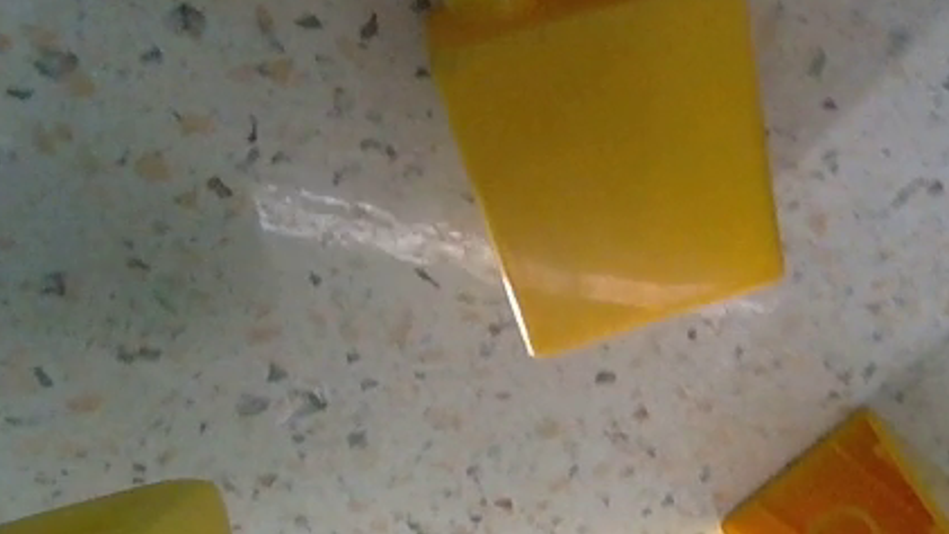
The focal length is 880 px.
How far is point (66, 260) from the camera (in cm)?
10.1
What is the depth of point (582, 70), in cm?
8.6
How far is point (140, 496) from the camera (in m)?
0.084
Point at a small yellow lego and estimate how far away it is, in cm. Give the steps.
Position in the image: (596, 79)
Opposite edges: (471, 172), (753, 78)
Apparent size = √((753 − 471)² + (172 − 78)²) = 297 px
True size ≈ 3.0 cm
Distance = focal length × true size / apparent size = 880 × 3.0 / 297 = 8.9 cm
